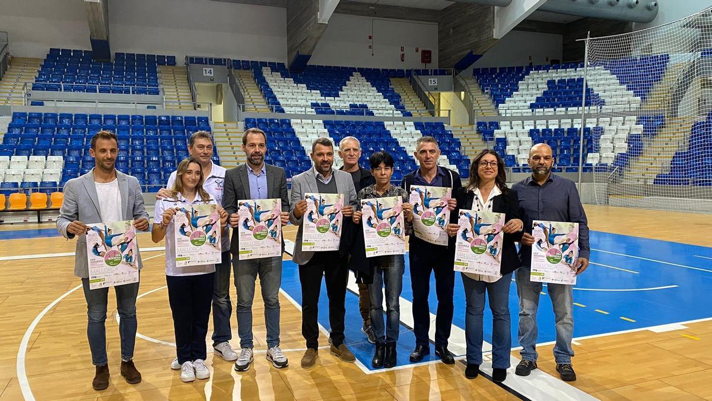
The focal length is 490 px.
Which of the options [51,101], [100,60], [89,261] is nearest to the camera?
[89,261]

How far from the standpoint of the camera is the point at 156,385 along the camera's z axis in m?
3.30

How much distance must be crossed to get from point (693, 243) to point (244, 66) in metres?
18.1

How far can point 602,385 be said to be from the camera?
326cm

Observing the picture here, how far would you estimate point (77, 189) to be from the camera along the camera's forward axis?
3145mm

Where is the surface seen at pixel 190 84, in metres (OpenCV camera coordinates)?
(-6.39, -4.50, 18.95)

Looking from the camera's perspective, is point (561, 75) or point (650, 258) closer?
point (650, 258)

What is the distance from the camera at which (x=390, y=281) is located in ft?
11.9

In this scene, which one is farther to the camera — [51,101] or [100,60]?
[100,60]

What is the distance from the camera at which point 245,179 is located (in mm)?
3529

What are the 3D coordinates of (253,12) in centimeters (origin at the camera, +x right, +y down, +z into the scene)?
(-457, -837, 2188)

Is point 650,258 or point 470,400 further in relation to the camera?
point 650,258

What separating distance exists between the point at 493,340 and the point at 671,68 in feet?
58.7

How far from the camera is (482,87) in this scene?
75.2ft

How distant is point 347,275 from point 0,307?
13.1 ft

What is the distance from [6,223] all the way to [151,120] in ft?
18.6

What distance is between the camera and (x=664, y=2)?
64.4 ft

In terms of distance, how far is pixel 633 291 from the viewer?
5.66 meters

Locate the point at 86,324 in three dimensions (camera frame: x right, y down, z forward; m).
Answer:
(-2.55, 1.17, 4.63)

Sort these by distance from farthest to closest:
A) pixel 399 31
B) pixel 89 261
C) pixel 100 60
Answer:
pixel 399 31 → pixel 100 60 → pixel 89 261

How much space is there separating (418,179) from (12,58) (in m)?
21.1

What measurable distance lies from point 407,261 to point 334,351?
4083 mm

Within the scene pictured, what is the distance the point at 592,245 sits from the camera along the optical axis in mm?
8727
